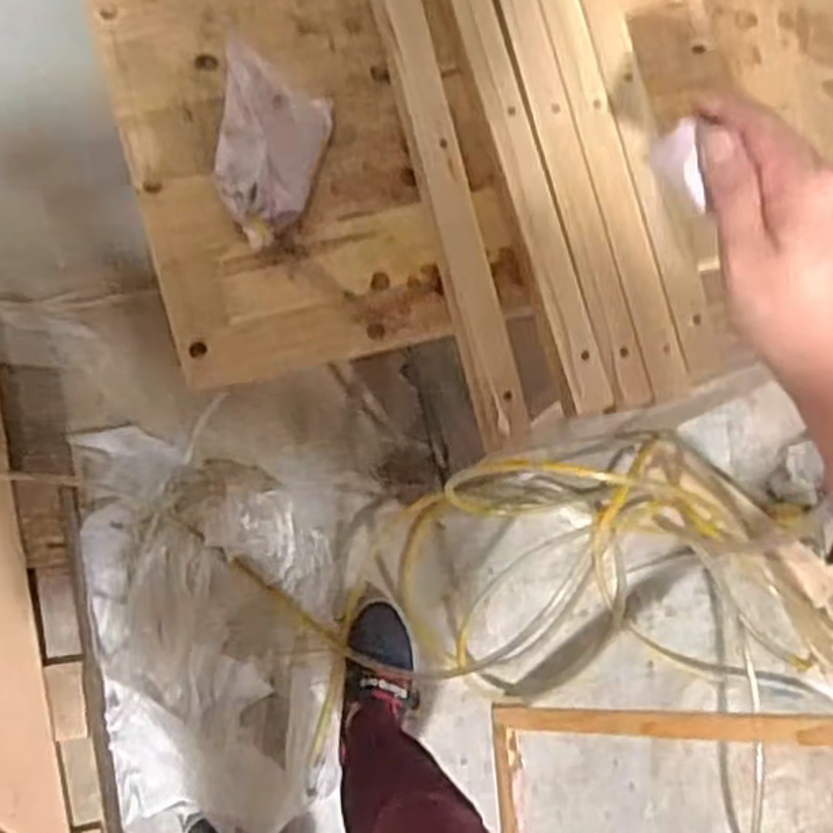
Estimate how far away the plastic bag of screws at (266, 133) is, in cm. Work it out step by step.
Endpoints: (271, 64), (253, 250)
Real size: about 9.3 cm
Size in pixels = sqrt((271 - 253)^2 + (250 - 64)^2) = 187 px
Focal length: about 940 px
Distance = focal length * real size / size in pixels = 940 * 9.3 / 187 = 46.7 cm
